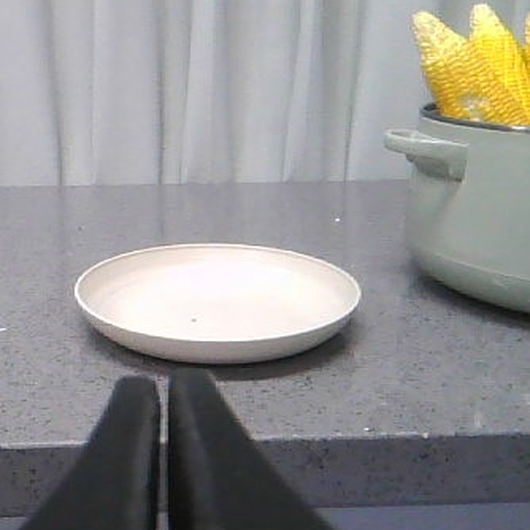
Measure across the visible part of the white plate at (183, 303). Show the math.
Real size ~ 18.8 cm
Edge pixels: (80, 303), (357, 303)
Size in the image = 357 - 80 = 277 px
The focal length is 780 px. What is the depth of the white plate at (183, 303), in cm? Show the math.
Distance from the camera = focal length * real size / size in the image = 780 * 18.8 / 277 = 52.9 cm
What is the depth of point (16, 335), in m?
0.54
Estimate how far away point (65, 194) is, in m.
0.96
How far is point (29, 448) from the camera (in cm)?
40.0
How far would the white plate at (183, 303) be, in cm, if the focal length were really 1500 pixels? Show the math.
Distance from the camera = focal length * real size / size in the image = 1500 * 18.8 / 277 = 101.8 cm
